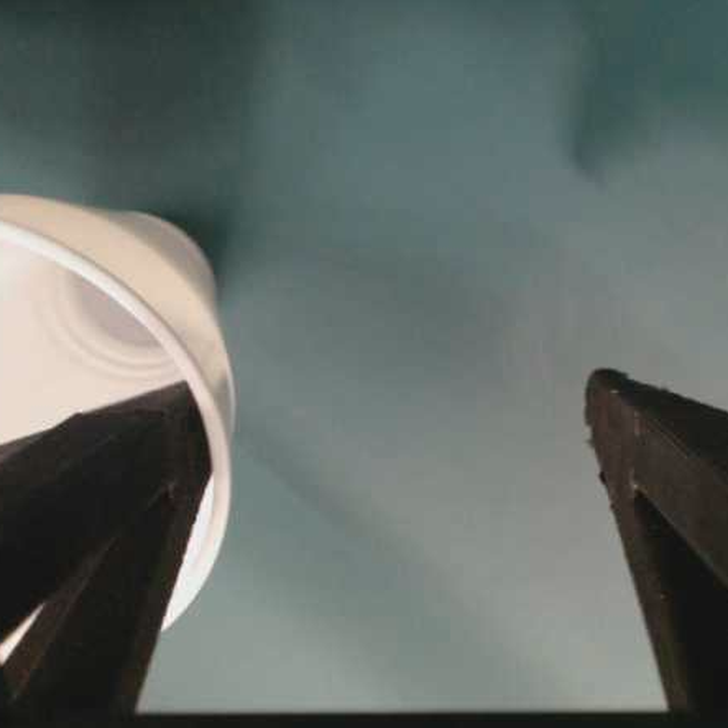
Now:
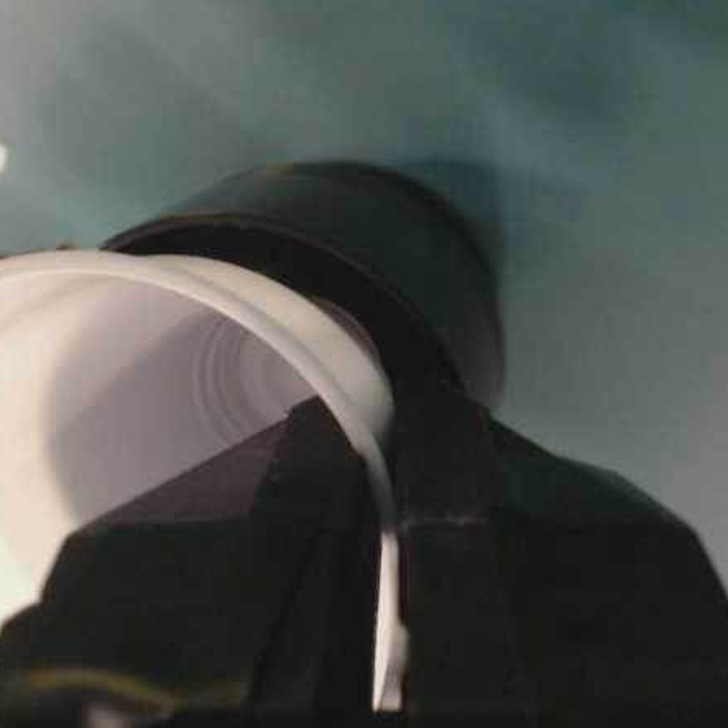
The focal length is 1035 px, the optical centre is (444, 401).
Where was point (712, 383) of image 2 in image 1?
out of view
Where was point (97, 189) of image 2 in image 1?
out of view
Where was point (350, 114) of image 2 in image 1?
out of view
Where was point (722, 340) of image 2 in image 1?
out of view
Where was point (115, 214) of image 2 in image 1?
out of view
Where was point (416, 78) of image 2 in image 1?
out of view
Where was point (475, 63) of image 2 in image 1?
out of view
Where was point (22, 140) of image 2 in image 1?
out of view
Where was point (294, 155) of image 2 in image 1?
out of view
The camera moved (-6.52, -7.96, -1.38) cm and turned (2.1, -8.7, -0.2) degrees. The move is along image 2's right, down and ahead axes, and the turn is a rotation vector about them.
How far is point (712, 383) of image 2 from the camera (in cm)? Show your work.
Same point in image 1: out of view, so can't triangulate
Estimated depth ≈ 20.6 cm
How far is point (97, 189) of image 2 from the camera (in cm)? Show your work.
Same point in image 1: out of view, so can't triangulate
Estimated depth ≈ 22.4 cm
